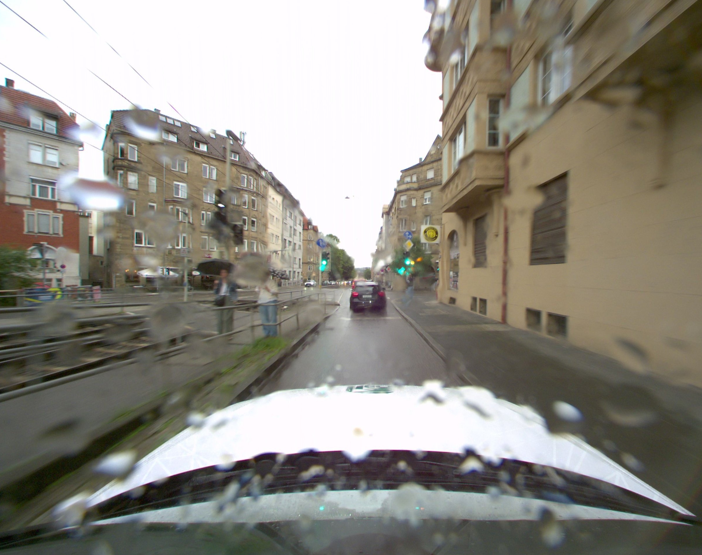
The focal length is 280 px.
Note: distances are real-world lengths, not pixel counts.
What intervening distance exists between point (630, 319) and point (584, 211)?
220cm

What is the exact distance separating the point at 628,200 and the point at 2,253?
83.7 feet

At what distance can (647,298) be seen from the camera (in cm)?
406

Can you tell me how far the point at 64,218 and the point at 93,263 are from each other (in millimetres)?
24406

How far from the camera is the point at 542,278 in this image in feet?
21.9

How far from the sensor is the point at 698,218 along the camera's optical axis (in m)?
3.40

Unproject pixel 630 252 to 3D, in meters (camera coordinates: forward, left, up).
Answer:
(4.36, -4.57, 0.41)

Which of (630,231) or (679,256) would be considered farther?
(630,231)

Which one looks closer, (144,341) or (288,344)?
(288,344)

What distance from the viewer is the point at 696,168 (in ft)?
11.3

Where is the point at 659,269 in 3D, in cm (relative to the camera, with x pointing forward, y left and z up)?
(388, -451, 12)

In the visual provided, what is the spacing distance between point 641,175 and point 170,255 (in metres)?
43.7

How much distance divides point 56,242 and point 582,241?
4417cm

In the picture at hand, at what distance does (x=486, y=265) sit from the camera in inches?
391

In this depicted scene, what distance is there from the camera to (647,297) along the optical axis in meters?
4.05

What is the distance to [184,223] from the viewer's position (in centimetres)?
3876

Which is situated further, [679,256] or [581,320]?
[581,320]

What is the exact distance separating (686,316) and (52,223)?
45.6 metres

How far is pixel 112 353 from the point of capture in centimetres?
671

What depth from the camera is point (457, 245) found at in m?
13.7

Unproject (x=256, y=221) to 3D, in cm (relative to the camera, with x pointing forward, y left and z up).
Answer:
(4606, 1491, 887)

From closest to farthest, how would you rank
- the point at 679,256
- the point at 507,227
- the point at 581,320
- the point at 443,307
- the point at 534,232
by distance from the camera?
1. the point at 679,256
2. the point at 581,320
3. the point at 534,232
4. the point at 507,227
5. the point at 443,307

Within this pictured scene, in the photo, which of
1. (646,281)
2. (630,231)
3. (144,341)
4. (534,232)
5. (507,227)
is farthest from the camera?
(507,227)
